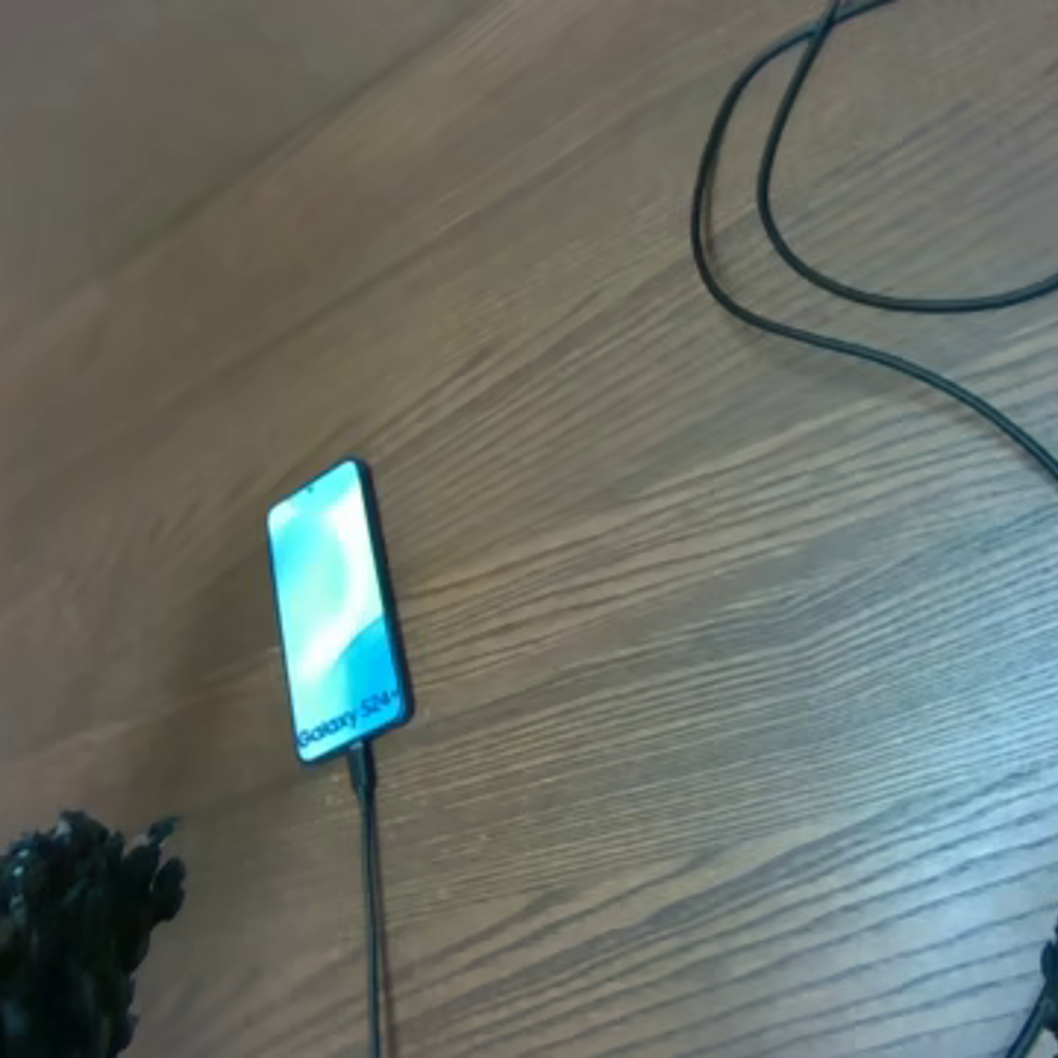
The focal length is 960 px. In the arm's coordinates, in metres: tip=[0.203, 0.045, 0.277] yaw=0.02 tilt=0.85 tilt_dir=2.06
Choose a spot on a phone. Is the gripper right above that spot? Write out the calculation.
Phone: at (342, 648)
Where the gripper would land: (982, 841)
Offset right in the picture ≈ -0.310 m
Offset up in the picture ≈ 0.093 m
Picture right, in the arm's axes = (cos(yaw), sin(yaw)) = (cos(0.02), sin(0.02)) = (1.000, 0.020)
Picture up, in the arm's axes = (-sin(yaw), cos(yaw)) = (-0.020, 1.000)
Move = offset right * picture right + offset up * picture up = -0.310 * (1.000, 0.020) + 0.093 * (-0.020, 1.000) = (-0.312, 0.087) m
Target = tip + move = (0.203, 0.045) + (-0.312, 0.087) = (-0.109, 0.132) m
Length of the move = sqrt((-0.312)^2 + 0.087^2) = 0.324 m
Lined up (within 0.02 m)? 0.324 >= 0.02, so no
